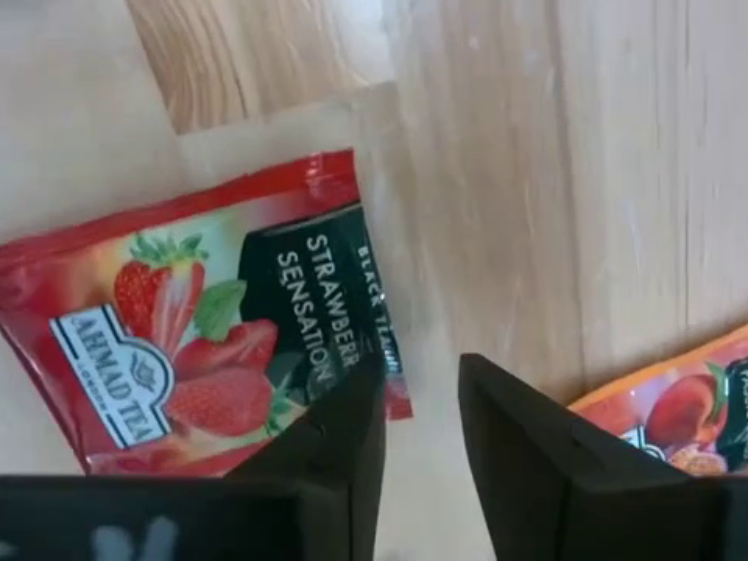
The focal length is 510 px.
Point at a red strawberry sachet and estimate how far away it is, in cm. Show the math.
Pixel: (190, 312)
Opposite edges: (35, 381), (379, 282)
Size in the image = sqrt((379 - 35)^2 + (381 - 282)^2) = 358 px
Physical size ≈ 7.0 cm
Distance from the camera = focal length * physical size / size in the image = 510 * 7.0 / 358 = 10.0 cm
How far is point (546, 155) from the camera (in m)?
0.11
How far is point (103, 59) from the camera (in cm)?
9.0
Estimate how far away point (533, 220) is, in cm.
11.8
